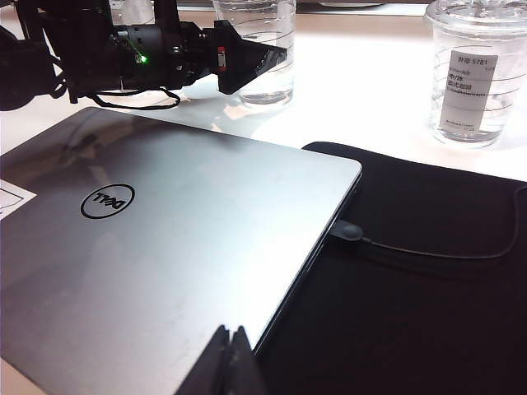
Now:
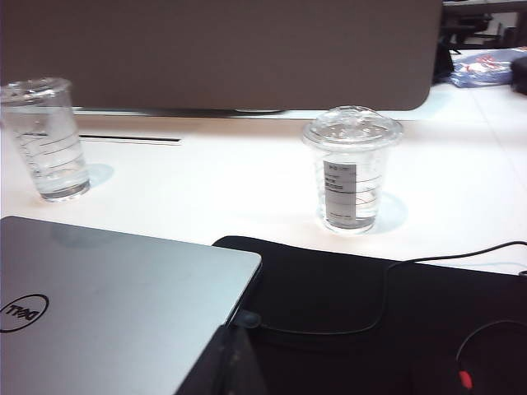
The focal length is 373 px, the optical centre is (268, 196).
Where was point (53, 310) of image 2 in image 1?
[138, 202]
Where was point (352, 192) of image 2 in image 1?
[484, 93]
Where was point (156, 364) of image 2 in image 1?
[249, 266]
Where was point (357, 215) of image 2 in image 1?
[481, 126]
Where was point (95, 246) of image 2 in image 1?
[177, 141]
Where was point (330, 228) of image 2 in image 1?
[441, 140]
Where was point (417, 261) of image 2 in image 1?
out of view
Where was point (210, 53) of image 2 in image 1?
out of view
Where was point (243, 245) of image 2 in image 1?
[337, 152]
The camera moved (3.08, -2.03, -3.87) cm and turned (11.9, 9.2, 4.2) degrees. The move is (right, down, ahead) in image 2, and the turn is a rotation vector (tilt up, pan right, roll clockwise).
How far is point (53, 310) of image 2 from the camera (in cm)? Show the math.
Match in image 1: (138, 202)
Lens distortion: small
With the camera's turn undone = (138, 202) rotated by (-11.9, -9.2, -4.2) degrees = (65, 297)
Shift in y = 297 - 310 = -13 px
Pixels from centre = 297 - 196 = 101 px
Depth = (focal length × move down - pixels from centre × move ahead) / shift = (373 × (-2.03) - 101 × (-3.87)) / (-13) = (-757.19 - (-390.87)) / (-13) = -366.32 / (-13) = 28.2 cm
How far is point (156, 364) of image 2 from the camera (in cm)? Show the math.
Match in image 1: (249, 266)
Lens distortion: small
With the camera's turn undone = (249, 266) rotated by (-11.9, -9.2, -4.2) degrees = (193, 357)
Shift in x = 193 - 156 = 37 px
Pixels from centre = 193 - 268 = -75 px
Depth = (focal length × move right - pixels from centre × move ahead) / shift = (373 × 3.08 - (-75) × (-3.87)) / 37 = (1148.84 - 290.25) / 37 = 858.59 / 37 = 23.2 cm
